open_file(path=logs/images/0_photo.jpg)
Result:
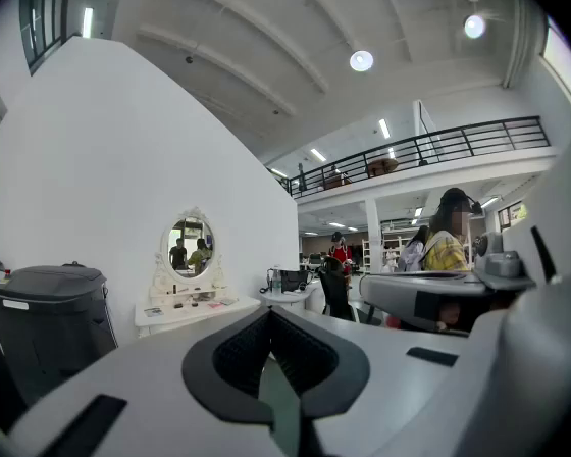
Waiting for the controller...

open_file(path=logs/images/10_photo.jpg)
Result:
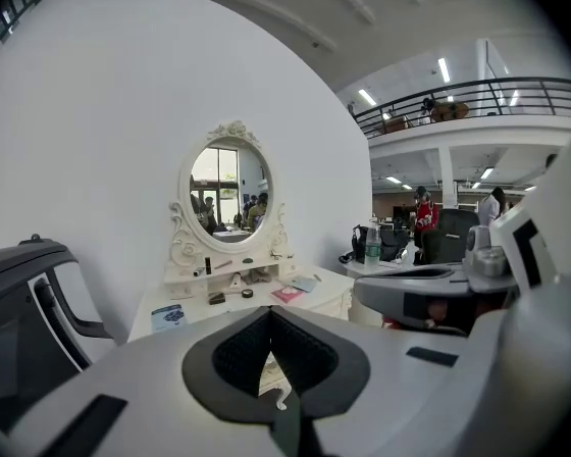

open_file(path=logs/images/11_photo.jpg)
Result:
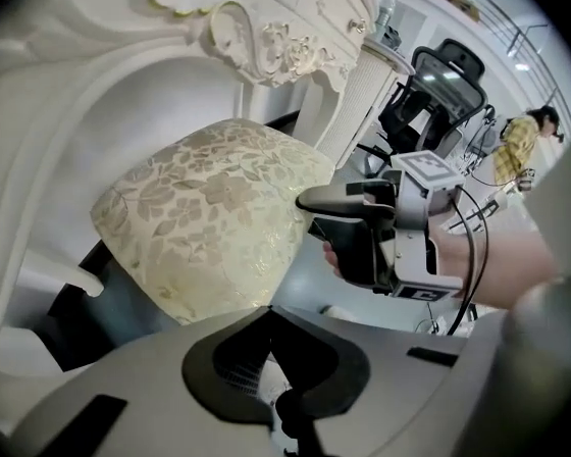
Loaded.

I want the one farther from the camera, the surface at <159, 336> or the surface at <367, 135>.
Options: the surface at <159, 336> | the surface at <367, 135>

the surface at <367, 135>

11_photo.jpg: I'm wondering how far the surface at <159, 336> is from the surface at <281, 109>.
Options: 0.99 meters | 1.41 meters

1.41 meters

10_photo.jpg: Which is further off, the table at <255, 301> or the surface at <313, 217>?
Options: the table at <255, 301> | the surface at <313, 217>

the surface at <313, 217>

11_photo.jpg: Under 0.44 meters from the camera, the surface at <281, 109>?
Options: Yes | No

No

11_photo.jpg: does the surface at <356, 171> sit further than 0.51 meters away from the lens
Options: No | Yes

Yes

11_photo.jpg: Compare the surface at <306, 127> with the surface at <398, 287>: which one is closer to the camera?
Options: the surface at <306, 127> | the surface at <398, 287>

the surface at <398, 287>

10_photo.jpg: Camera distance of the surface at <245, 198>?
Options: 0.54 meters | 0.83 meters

0.83 meters

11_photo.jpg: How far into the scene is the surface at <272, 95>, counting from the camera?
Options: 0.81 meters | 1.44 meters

0.81 meters

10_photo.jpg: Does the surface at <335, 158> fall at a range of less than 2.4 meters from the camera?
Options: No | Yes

Yes

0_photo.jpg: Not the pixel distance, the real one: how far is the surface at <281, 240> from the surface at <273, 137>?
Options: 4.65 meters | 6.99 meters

4.65 meters

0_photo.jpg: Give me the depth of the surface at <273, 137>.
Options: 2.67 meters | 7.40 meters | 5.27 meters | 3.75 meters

5.27 meters

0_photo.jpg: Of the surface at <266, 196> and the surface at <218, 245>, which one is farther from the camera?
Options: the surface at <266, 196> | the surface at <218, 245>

the surface at <266, 196>

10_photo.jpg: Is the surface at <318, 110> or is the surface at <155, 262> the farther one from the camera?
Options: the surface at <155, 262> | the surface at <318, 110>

the surface at <318, 110>

